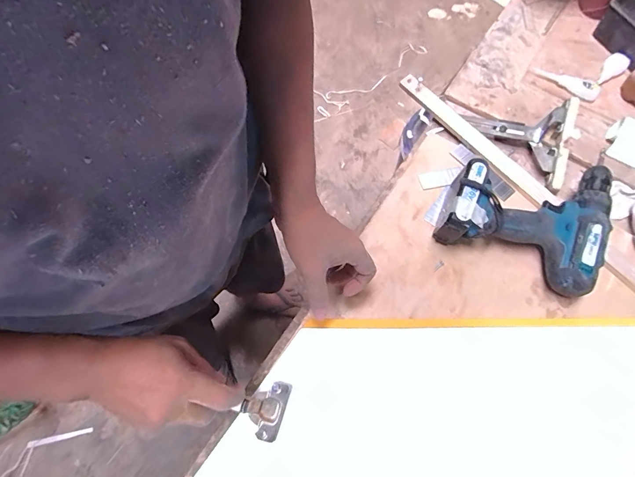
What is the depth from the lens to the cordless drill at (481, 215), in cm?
48.5
